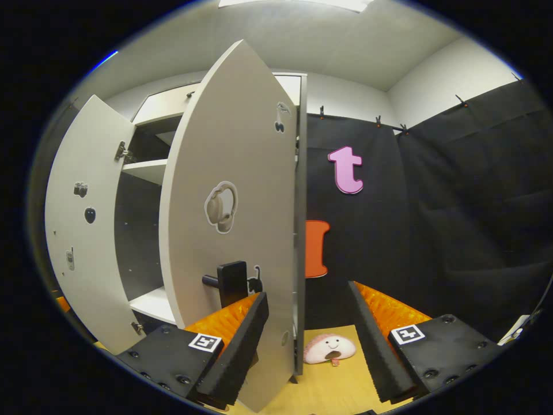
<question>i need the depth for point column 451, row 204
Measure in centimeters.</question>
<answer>Approx. 53.6 cm.</answer>
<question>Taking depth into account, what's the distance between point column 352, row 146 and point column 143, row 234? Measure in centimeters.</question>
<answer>Approx. 102.1 cm.</answer>
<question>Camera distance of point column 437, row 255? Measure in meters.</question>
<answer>Approx. 0.579 m.</answer>
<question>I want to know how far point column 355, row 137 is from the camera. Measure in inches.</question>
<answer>Approx. 33.7 in.</answer>
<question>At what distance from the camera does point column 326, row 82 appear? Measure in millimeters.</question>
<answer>Approx. 1330 mm.</answer>
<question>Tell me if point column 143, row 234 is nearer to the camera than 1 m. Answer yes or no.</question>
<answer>Yes.</answer>
